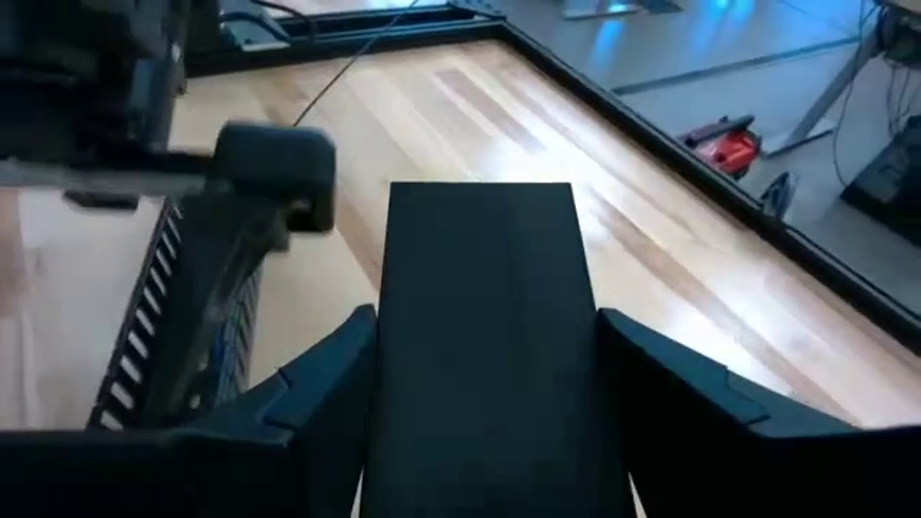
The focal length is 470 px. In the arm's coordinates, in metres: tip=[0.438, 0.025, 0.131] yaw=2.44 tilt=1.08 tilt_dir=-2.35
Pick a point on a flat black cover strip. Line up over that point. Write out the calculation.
Flat black cover strip: at (487, 331)
Spot straight below the gripper: (506, 336)
Error right in the image ~ -0.007 m
Error up in the image ~ -0.006 m
Image right, in the arm's axes = (cos(yaw), sin(yaw)) = (cos(2.44), sin(2.44)) = (-0.764, 0.645)
Image up, in the arm's axes = (-sin(yaw), cos(yaw)) = (-0.645, -0.764)
Move = error right * image right + error up * image up = -0.007 * (-0.764, 0.645) + (-0.006) * (-0.645, -0.764) = (0.009, 0.000) m
Target = tip + move = (0.438, 0.025) + (0.009, 0.000) = (0.447, 0.025) m
Distance to move = sqrt(0.009**2 + 0.000**2) = 0.009 m
Already lined up (within 0.02 m)? 0.009 < 0.02, so yes
